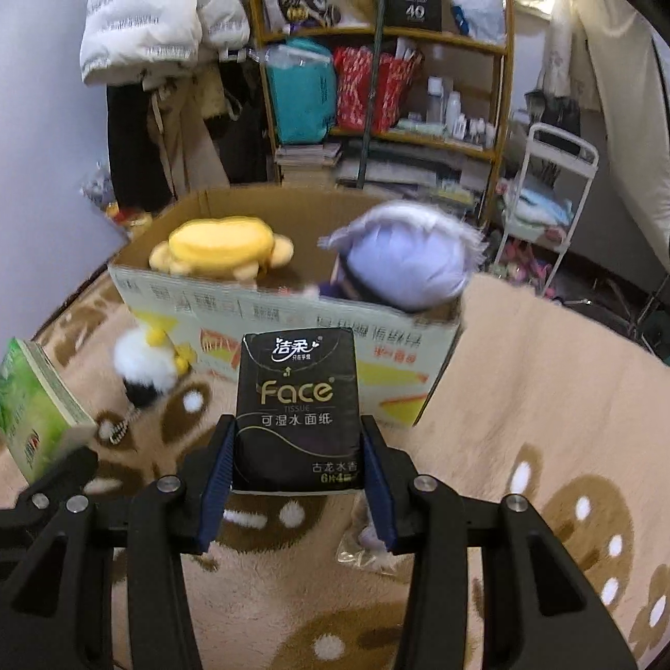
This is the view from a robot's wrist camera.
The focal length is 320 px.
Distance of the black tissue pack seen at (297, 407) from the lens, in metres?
~0.105 m.
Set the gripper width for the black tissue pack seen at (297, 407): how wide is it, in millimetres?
~43 mm.
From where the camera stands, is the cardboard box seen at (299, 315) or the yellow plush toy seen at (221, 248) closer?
The cardboard box.
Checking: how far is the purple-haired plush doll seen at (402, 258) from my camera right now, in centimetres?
~12.2 cm.
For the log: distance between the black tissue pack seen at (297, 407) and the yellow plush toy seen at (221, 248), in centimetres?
~16.3 cm.
